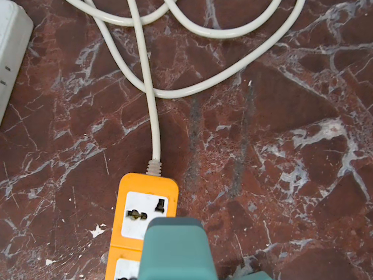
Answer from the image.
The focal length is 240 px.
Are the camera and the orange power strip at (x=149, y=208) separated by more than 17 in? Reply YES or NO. NO
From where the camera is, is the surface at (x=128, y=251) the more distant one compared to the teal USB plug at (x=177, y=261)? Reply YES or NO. YES
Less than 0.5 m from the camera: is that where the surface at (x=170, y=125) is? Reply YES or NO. YES
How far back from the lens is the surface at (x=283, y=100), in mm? 245 mm
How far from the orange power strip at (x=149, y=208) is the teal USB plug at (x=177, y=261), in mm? 120 mm
